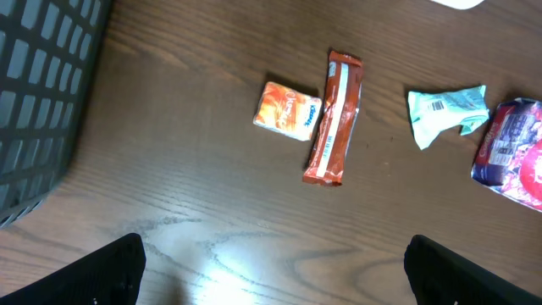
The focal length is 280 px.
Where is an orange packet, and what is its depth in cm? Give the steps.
Location: (324, 170)
Endpoints: (322, 183), (349, 56)
Span in pixels = sqrt((349 - 322)**2 + (183 - 56)**2) = 130 px
Actual span ~ 17.1 cm
Depth = focal length * actual span / span in pixels = 280 * 17.1 / 130 = 36.8 cm
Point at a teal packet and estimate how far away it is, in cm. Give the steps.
Location: (443, 110)
Endpoints: (411, 121), (488, 112)
Span in pixels = sqrt((488 - 411)**2 + (121 - 112)**2) = 78 px
Actual span ~ 9.9 cm
Depth = focal length * actual span / span in pixels = 280 * 9.9 / 78 = 35.5 cm
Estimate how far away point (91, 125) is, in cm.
33.3
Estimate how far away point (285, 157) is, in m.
0.37
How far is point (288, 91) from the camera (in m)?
0.33
